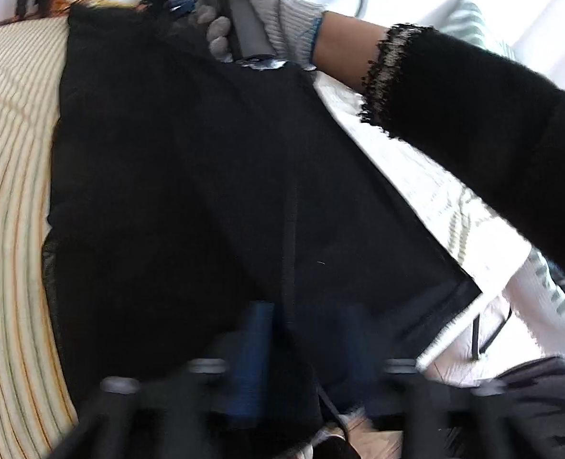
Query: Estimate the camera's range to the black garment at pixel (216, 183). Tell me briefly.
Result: The depth is 19.9 centimetres.
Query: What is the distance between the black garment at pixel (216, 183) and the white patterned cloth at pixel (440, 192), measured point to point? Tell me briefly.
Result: Close to 30.9 centimetres.
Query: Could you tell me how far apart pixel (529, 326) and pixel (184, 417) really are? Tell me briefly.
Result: They're about 85.7 centimetres apart.
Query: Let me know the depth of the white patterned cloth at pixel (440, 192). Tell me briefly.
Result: About 36.3 centimetres.
